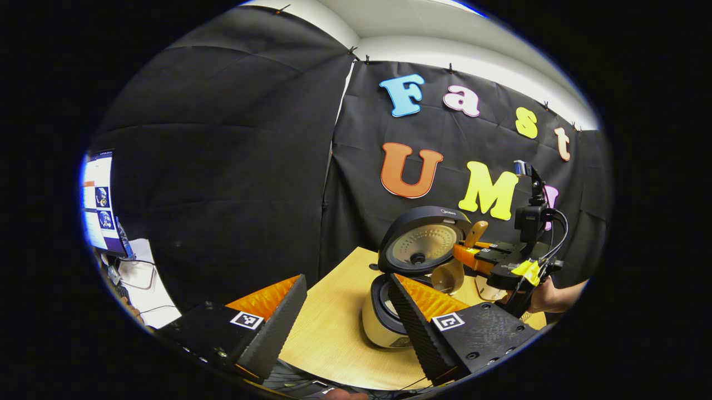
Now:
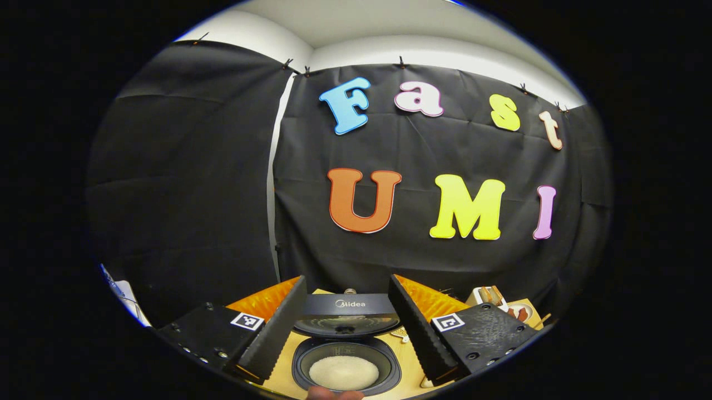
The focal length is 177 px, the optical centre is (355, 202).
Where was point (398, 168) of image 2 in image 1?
[441, 150]
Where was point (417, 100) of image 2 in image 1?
[460, 101]
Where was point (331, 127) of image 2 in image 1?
[389, 110]
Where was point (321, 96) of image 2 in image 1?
[382, 83]
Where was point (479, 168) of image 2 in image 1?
[501, 162]
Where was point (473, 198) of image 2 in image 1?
[493, 183]
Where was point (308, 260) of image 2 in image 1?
[352, 219]
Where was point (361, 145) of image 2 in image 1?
[412, 128]
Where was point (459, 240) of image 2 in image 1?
[479, 215]
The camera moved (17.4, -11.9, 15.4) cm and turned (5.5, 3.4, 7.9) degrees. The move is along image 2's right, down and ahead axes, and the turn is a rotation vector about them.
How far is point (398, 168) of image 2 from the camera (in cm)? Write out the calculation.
Same point in image 1: (441, 150)
Lens distortion: too large to triangulate
Estimated depth ≈ 70.7 cm
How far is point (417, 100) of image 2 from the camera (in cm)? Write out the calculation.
Same point in image 1: (460, 101)
Lens distortion: too large to triangulate
Estimated depth ≈ 65.2 cm
